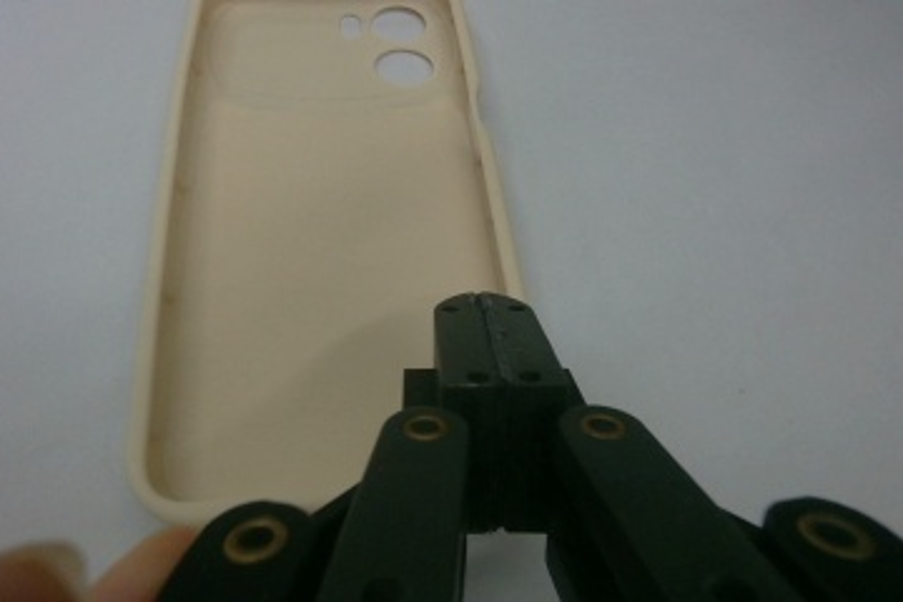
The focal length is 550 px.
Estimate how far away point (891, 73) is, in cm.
17.6
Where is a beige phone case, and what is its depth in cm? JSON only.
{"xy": [332, 221], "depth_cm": 14.0}
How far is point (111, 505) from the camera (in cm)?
10.7
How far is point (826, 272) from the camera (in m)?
0.140
